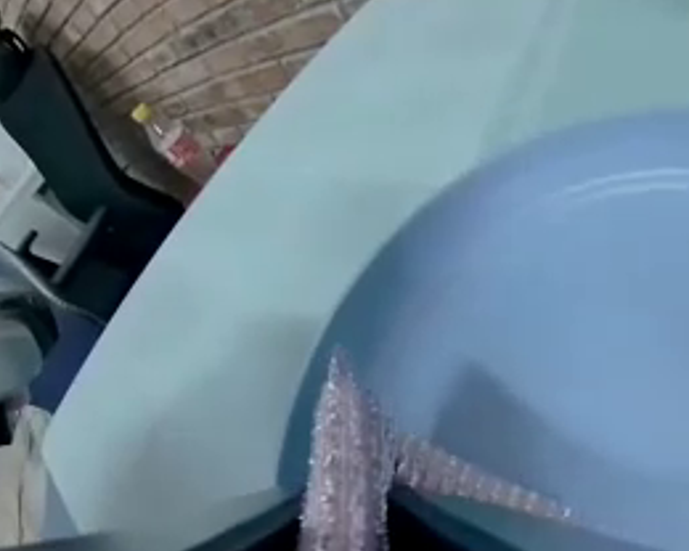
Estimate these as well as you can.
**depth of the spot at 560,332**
Approx. 128 mm.

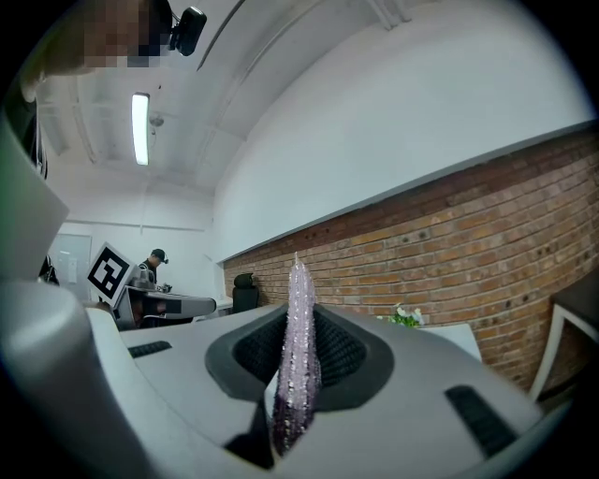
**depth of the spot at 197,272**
Approx. 2342 mm.

